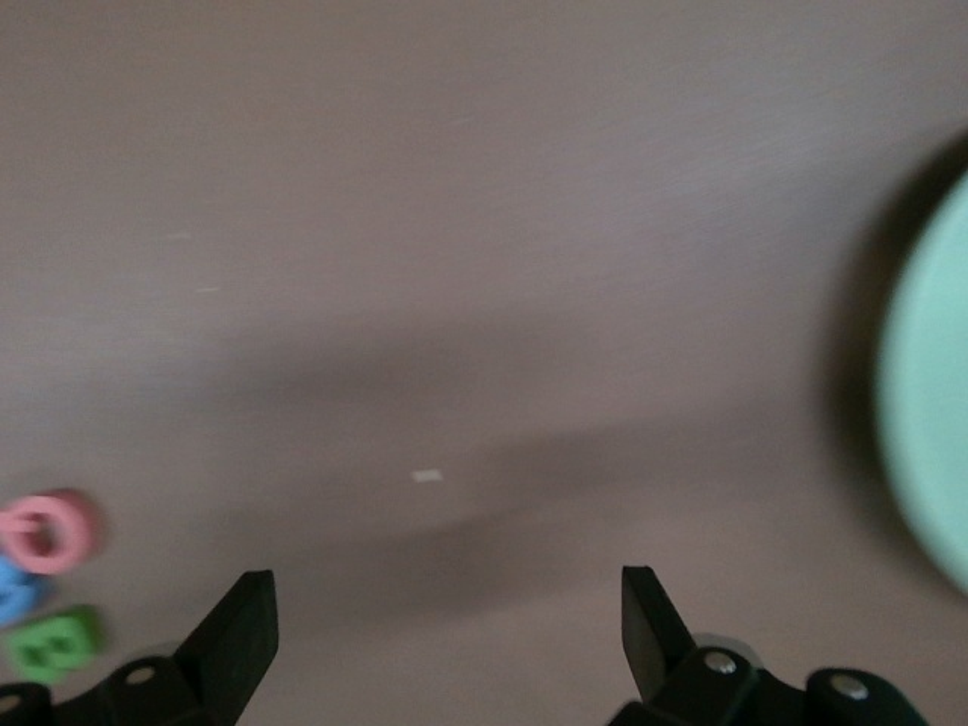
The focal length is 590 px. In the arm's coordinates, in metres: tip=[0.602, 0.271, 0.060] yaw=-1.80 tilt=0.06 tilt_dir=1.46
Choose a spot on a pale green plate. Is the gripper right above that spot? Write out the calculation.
Pale green plate: pixel (923, 363)
Going straight down, the gripper lands at: (467, 499)
Offset right in the image ≈ 0.161 m
Offset up in the image ≈ 0.053 m
Image right, in the arm's axes = (cos(yaw), sin(yaw)) = (cos(-1.80), sin(-1.80)) = (-0.227, -0.974)
Image up, in the arm's axes = (-sin(yaw), cos(yaw)) = (0.974, -0.227)
Move = offset right × image right + offset up × image up = 0.161 × (-0.227, -0.974) + 0.053 × (0.974, -0.227) = (0.015, -0.169) m
Goal = tip + move = (0.602, 0.271) + (0.015, -0.169) = (0.617, 0.102) m
Distance to move = √(0.015² + (-0.169)²) = 0.170 m
Lined up (within 0.02 m)? 0.170 ≥ 0.02, so no
